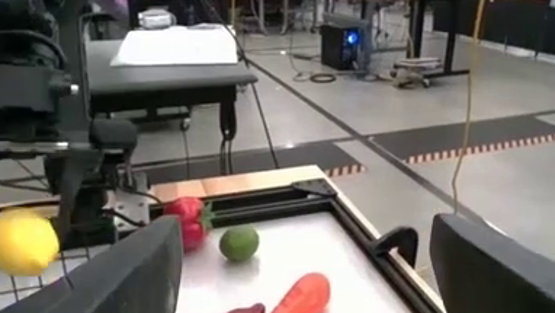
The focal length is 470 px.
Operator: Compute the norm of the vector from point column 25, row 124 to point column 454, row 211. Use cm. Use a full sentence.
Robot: From point column 25, row 124 to point column 454, row 211 it is 233.6 cm.
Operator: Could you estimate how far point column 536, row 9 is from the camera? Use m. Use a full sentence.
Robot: The distance from the camera to point column 536, row 9 is 5.399 m.
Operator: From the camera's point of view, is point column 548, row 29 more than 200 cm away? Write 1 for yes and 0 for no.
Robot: 1
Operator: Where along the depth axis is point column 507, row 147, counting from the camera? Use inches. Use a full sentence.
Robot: Point column 507, row 147 lies at roughly 125.7 in from the camera.
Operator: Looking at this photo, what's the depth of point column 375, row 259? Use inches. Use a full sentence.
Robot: Point column 375, row 259 has a depth from the camera of 24.3 in.
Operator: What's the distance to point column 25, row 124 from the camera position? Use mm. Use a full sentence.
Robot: Looking through the camera, point column 25, row 124 is about 384 mm away.
